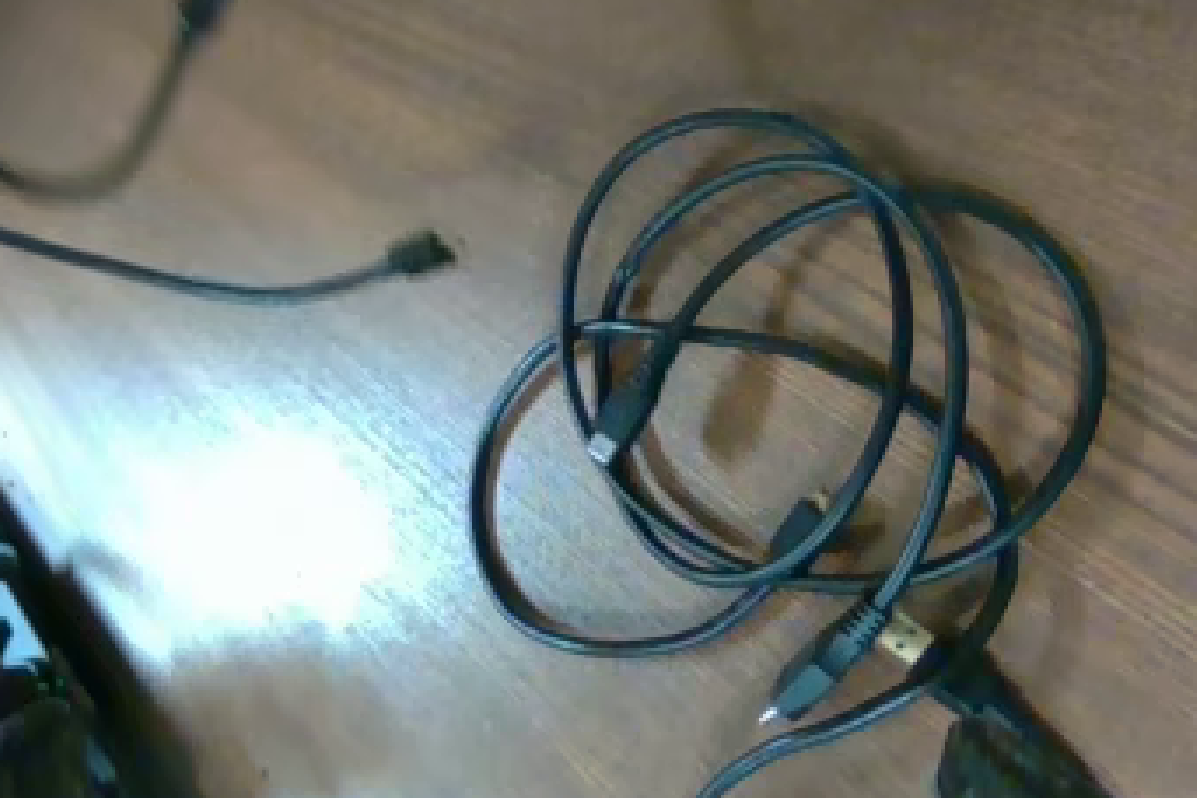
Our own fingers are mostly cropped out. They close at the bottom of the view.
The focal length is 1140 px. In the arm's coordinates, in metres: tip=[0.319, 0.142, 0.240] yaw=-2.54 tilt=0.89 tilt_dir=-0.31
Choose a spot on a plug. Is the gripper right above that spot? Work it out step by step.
Plug: pixel (834, 649)
Where the gripper would land: (1116, 673)
Gap right in the image ≈ -0.067 m
Gap up in the image ≈ 0.005 m
Image right, in the arm's axes = (cos(yaw), sin(yaw)) = (cos(-2.54), sin(-2.54)) = (-0.824, -0.566)
Image up, in the arm's axes = (-sin(yaw), cos(yaw)) = (0.566, -0.824)
Move = gap right × image right + gap up × image up = -0.067 × (-0.824, -0.566) + 0.005 × (0.566, -0.824) = (0.058, 0.034) m
New position = tip + move = (0.319, 0.142) + (0.058, 0.034) = (0.377, 0.176) m
Distance to move = √(0.058² + 0.034²) = 0.067 m
Lined up (within 0.02 m)? 0.067 ≥ 0.02, so no
